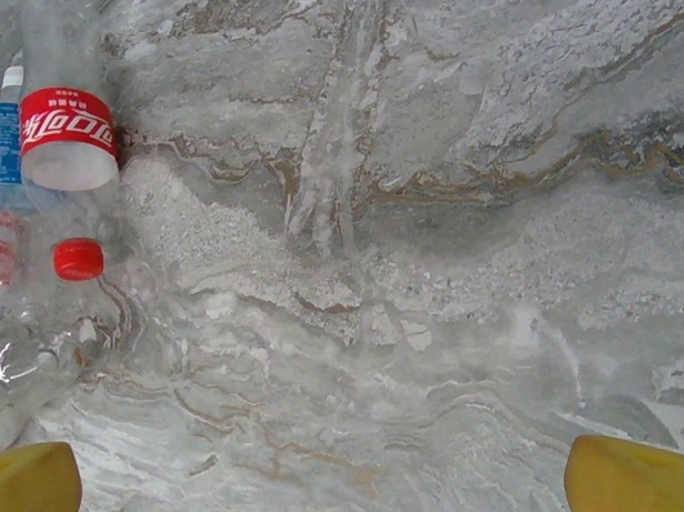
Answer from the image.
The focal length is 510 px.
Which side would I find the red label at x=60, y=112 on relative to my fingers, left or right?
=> Left for the red label at x=60, y=112.
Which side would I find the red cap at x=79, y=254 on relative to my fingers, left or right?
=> Left for the red cap at x=79, y=254.
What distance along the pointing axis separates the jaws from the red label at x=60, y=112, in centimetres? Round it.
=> 28 cm or so.
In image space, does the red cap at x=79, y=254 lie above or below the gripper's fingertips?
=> The red cap at x=79, y=254 appears above the gripper's fingertips in the photo.
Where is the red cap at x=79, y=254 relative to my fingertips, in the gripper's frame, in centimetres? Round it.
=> Move 15 cm to the left, 5 cm down and 23 cm forward.
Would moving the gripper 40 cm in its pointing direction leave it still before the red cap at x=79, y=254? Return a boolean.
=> false
